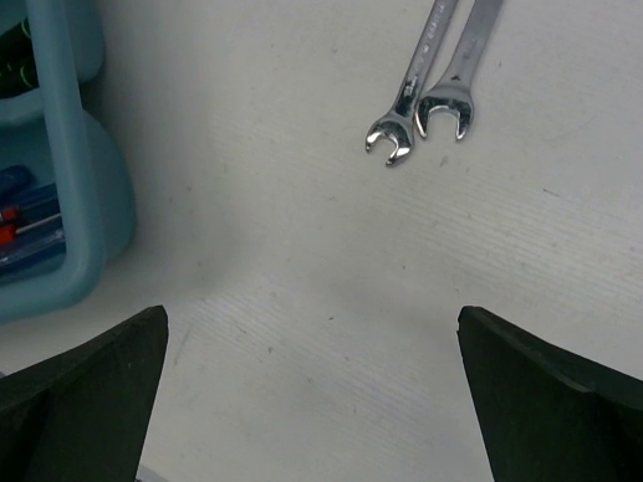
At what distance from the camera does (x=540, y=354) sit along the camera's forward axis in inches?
3.97

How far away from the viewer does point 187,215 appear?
0.335 metres

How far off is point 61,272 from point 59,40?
0.411 feet

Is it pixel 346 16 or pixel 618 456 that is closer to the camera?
pixel 618 456

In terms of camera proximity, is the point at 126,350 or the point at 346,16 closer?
the point at 126,350

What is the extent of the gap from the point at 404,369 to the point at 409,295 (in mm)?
45

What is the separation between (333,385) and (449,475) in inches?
3.30

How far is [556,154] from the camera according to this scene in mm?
279

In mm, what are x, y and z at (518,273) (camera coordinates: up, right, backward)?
(-19, 112, -280)

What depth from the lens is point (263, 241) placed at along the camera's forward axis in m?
0.320

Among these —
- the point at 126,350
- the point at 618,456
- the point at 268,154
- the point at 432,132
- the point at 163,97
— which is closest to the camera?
the point at 618,456

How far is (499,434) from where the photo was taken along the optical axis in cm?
11.8

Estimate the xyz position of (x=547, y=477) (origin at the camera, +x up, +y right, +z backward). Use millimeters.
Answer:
(-45, 43, -93)

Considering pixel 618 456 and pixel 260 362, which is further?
pixel 260 362

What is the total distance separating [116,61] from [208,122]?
0.302ft

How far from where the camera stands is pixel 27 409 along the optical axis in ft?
0.253

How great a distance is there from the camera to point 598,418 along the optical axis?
0.250 feet

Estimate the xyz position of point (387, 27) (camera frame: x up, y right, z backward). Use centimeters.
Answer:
(13.5, 4.2, -30.8)

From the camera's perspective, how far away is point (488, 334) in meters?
0.124

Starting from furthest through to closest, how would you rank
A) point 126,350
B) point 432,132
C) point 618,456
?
point 432,132
point 126,350
point 618,456

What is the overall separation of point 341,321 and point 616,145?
7.33 inches

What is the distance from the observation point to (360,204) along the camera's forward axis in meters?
0.306

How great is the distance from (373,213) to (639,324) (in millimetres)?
158
